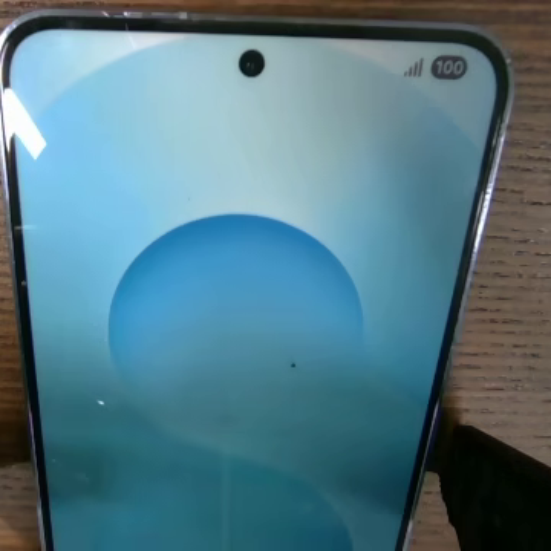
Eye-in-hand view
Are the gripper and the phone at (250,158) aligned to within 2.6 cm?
Nope
